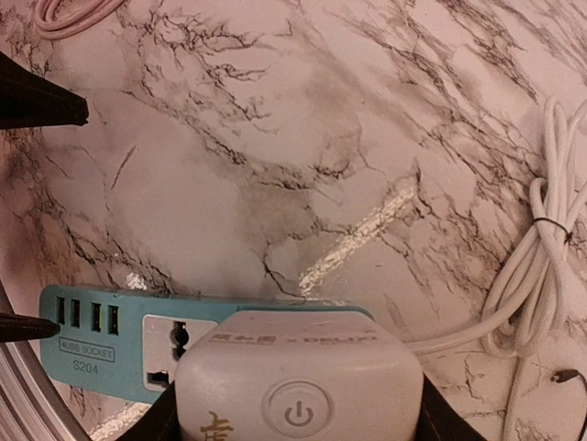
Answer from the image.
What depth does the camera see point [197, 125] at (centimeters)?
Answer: Approximately 17.0 centimeters.
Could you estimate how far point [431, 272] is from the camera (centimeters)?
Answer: Roughly 15.5 centimeters.
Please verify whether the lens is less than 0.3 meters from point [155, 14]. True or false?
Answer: True
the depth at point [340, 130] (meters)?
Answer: Somewhere near 0.170 meters.
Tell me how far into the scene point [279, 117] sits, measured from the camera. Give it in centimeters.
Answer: It's roughly 17.1 centimeters from the lens.
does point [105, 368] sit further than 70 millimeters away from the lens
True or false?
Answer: True
